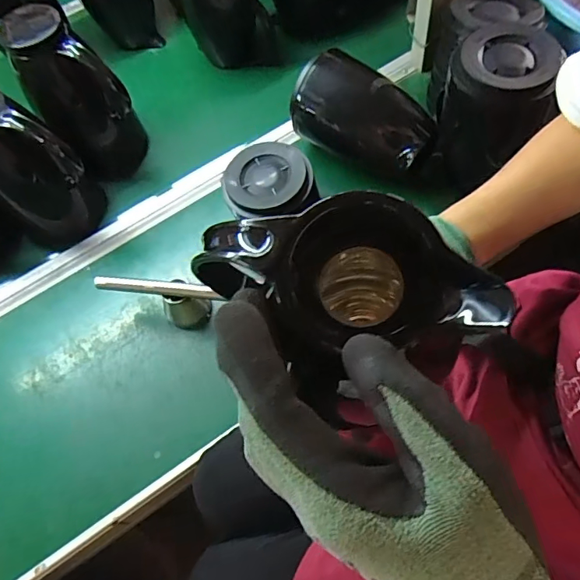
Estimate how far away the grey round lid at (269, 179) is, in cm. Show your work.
Edge pixels: (221, 179), (315, 180)
Actual span ≈ 12.6 cm
Span in pixels = √((315 - 221)² + (180 - 179)²) = 94 px
Focal length ≈ 480 px
Distance = focal length · actual span / span in pixels = 480 · 12.6 / 94 = 64.3 cm
